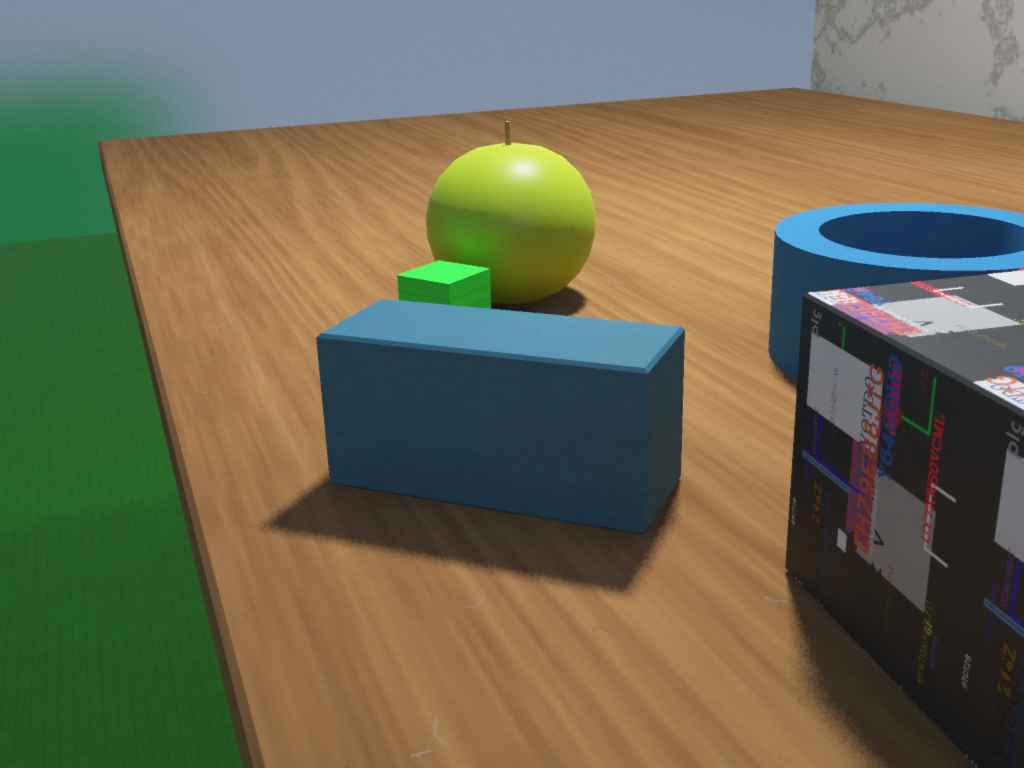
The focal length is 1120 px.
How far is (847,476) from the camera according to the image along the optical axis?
0.808 feet

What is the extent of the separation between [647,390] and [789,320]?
0.141 metres

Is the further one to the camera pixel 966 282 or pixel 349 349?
pixel 349 349

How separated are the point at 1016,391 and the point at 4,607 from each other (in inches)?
74.14

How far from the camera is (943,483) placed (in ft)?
0.693

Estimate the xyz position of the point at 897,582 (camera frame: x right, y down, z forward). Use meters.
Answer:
(0.080, 0.041, 0.231)

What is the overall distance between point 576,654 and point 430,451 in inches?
3.44

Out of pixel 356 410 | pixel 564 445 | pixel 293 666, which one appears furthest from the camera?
pixel 356 410

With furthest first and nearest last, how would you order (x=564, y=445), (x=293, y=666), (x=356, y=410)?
(x=356, y=410), (x=564, y=445), (x=293, y=666)

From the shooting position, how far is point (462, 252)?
0.477 m

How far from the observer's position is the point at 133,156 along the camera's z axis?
95.3cm

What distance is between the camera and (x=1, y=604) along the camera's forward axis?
1.815 metres

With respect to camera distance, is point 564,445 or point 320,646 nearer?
point 320,646

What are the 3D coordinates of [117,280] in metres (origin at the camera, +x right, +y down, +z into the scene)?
(-1.308, -0.343, 3.715)

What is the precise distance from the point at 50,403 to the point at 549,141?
2056 mm

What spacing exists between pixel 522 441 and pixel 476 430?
0.045 ft

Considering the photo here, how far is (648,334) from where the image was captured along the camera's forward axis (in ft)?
1.018

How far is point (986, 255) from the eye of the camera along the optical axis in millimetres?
435

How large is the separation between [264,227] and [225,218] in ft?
0.139

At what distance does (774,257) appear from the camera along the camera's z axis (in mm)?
422

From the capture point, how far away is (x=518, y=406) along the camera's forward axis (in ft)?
0.990

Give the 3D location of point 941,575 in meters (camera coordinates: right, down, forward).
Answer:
(0.083, 0.037, 0.215)
